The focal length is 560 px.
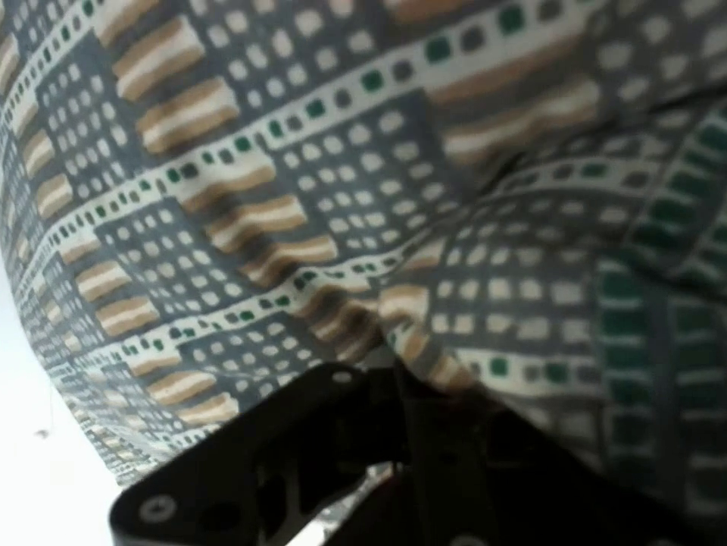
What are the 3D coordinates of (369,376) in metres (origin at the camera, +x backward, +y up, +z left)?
(-0.126, -0.023, -0.001)

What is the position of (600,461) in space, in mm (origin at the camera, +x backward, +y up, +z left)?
(-87, -29, -36)

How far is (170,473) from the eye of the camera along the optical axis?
3.51 inches

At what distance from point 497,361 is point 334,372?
3.9 centimetres

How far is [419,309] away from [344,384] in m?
0.023

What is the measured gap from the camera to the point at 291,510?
0.343 ft

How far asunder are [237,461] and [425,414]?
34 mm

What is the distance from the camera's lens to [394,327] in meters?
0.124

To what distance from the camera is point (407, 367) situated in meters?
0.123

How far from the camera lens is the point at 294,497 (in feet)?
0.345

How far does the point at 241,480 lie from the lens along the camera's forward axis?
8.9 centimetres

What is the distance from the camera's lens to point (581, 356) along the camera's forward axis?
3.35 inches

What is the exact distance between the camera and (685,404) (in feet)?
0.254

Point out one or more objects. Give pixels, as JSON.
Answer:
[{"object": "patterned pillow", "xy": [269, 174]}]
